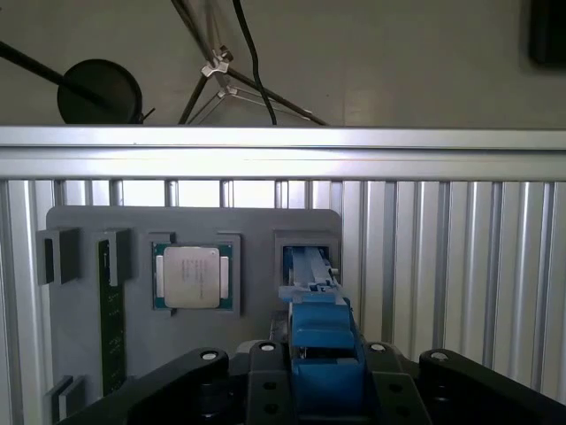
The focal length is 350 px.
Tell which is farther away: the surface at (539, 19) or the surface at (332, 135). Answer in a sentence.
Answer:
Of the surface at (539, 19) and the surface at (332, 135), the more distant from the viewpoint is the surface at (539, 19).
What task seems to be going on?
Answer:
A robot gripper seems to be picking up or placing a part at a grey holder that stores computer components.
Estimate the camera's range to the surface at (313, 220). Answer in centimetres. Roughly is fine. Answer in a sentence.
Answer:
The range from the camera to the surface at (313, 220) is 25 centimeters.
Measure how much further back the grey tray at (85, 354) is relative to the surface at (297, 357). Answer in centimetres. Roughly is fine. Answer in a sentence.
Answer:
Seen from the camera, the grey tray at (85, 354) lies further off than the surface at (297, 357) by about 13 centimeters.
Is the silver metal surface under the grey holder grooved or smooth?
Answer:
Grooved
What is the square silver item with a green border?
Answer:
It is a computer processor chip.
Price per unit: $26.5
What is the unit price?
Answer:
$26.5 per unit
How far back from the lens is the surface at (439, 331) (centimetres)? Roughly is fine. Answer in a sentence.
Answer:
From the look of it, the surface at (439, 331) is 27 centimeters from the camera.
